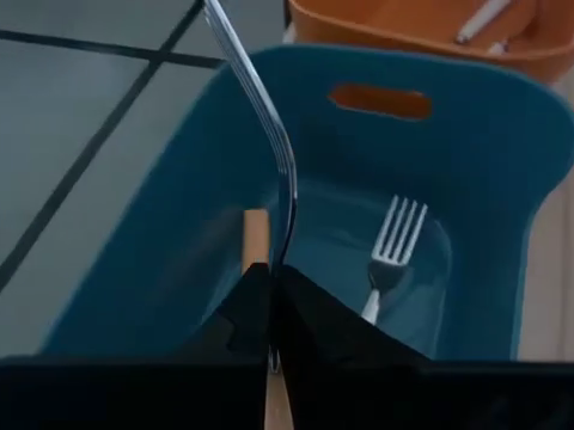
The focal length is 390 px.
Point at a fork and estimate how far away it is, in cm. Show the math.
Pixel: (391, 244)
Endpoints: (370, 253), (407, 266)
Size in the image = sqrt((407 - 370)^2 + (266 - 253)^2) = 39 px
Physical size ≈ 2.6 cm
Distance = focal length * physical size / size in the image = 390 * 2.6 / 39 = 26.0 cm
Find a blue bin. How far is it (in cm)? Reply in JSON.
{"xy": [480, 142], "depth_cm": 21.5}
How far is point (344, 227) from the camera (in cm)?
29.1
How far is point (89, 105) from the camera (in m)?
1.794
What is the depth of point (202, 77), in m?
1.754
